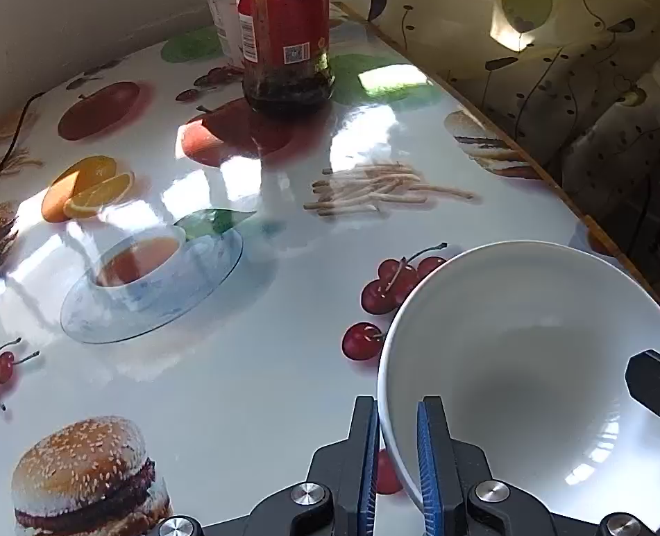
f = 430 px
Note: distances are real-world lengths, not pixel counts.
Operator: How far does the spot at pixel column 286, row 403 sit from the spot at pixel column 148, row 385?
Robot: Estimated: 66 mm.
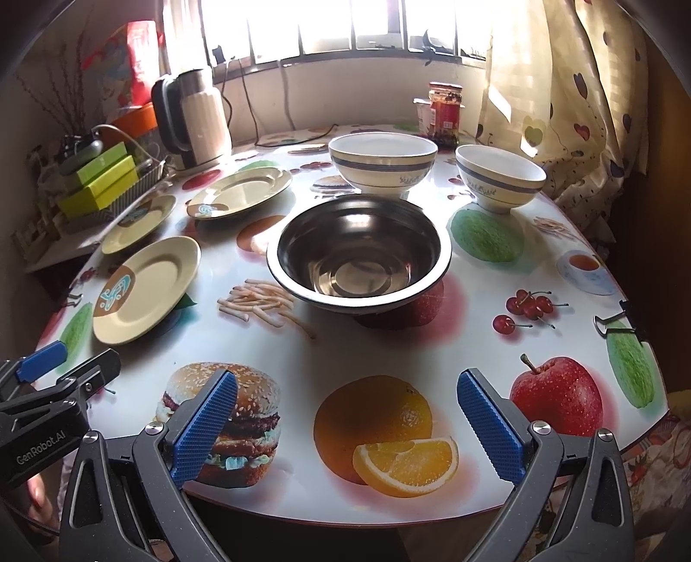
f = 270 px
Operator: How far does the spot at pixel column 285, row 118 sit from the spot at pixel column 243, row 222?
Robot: Estimated: 537 mm.
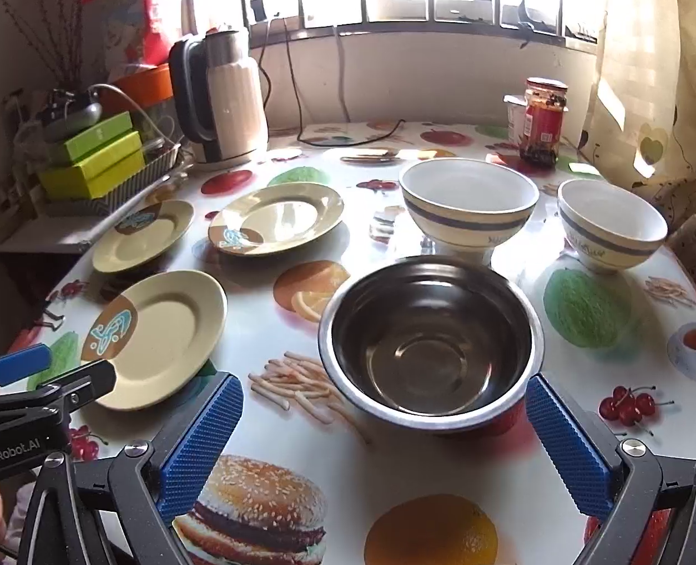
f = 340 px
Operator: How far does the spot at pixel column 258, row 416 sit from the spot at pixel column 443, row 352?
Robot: Estimated: 124 mm.
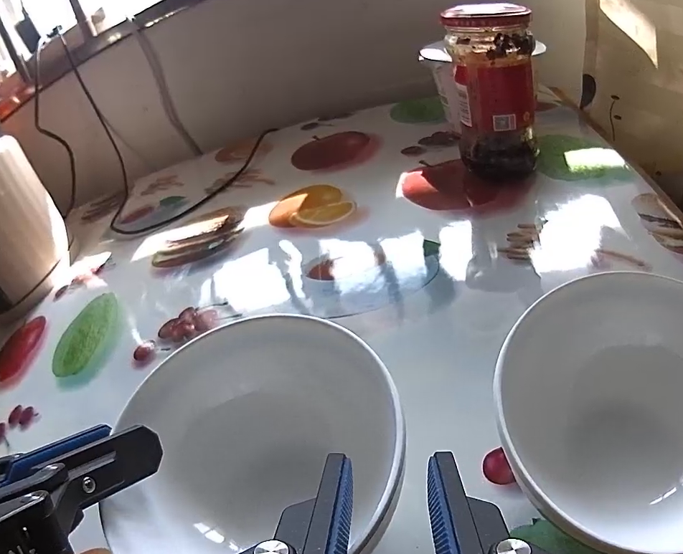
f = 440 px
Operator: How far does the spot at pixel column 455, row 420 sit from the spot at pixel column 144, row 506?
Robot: Estimated: 138 mm.
